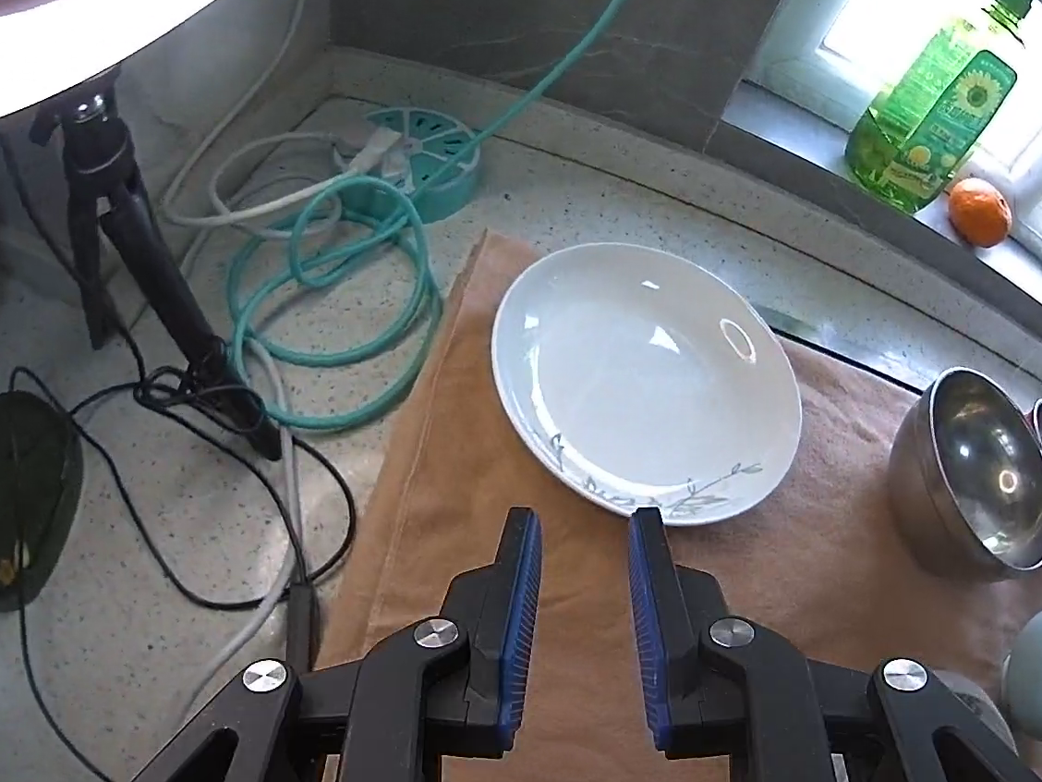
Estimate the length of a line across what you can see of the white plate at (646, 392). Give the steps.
Actual size ≈ 17.8 cm
Opposite edges: (501, 305), (791, 463)
Size in pixels = √((791 - 501)² + (463 - 305)²) = 330 px
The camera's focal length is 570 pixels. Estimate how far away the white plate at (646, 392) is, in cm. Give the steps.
Depth = focal length · actual size / size in pixels = 570 · 17.8 / 330 = 30.7 cm
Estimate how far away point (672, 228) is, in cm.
46.9
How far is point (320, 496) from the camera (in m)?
0.272
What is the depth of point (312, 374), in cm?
30.7
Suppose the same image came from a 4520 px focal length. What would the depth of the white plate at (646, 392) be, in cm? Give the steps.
Depth = focal length · actual size / size in pixels = 4520 · 17.8 / 330 = 243.8 cm
